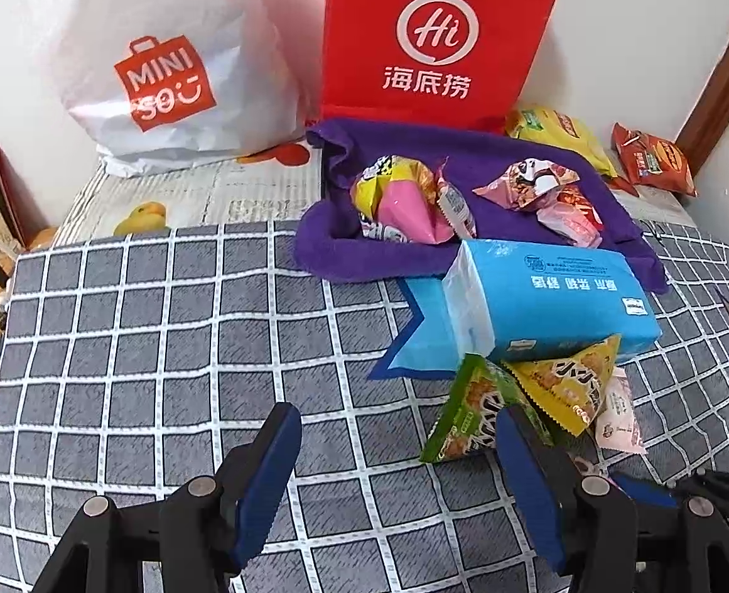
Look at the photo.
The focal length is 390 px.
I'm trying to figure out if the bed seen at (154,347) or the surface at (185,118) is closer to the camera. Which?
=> the bed seen at (154,347)
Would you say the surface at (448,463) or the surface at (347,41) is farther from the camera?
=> the surface at (347,41)
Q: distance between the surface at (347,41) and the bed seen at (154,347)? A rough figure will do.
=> 33 cm
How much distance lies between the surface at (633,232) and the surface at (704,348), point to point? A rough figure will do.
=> 15 cm
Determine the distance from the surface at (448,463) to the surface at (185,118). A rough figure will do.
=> 38 cm
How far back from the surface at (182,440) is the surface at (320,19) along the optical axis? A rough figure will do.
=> 17 cm
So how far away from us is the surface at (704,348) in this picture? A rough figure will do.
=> 29 cm
